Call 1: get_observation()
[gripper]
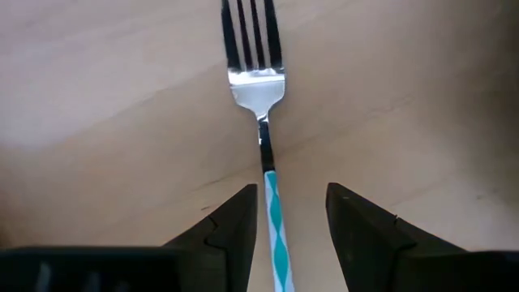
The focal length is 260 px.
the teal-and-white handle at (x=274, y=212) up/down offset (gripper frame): 1.6 cm down
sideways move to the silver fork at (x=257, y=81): 1.2 cm left
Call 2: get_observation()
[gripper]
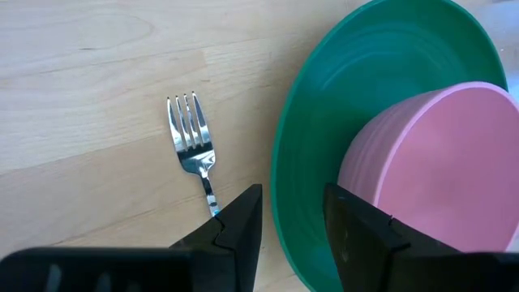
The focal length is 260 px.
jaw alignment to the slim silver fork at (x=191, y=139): 5.6 cm left / 0.3 cm up
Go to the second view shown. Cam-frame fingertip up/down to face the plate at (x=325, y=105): Up
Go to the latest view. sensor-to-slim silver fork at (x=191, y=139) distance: 17.0 cm
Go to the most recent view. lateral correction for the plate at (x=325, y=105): 3.8 cm right
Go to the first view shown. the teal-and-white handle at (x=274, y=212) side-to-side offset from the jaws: 0.4 cm left
